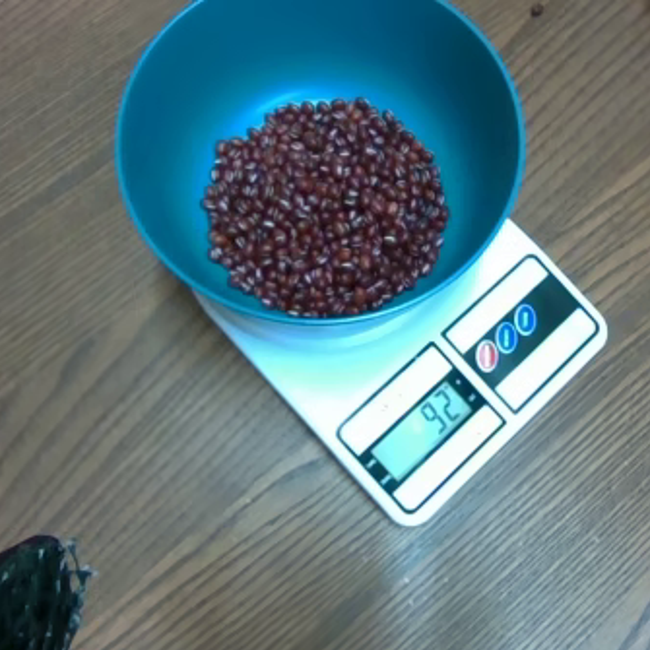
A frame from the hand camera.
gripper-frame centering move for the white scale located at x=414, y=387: 1.6 centimetres to the right and 8.1 centimetres down
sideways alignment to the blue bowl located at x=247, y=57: 6.4 centimetres to the left
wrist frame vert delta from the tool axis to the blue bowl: 6.6 centimetres up
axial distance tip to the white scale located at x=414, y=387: 20.2 centimetres
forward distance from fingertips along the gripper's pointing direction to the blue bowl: 26.1 centimetres
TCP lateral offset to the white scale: 1.6 centimetres to the right
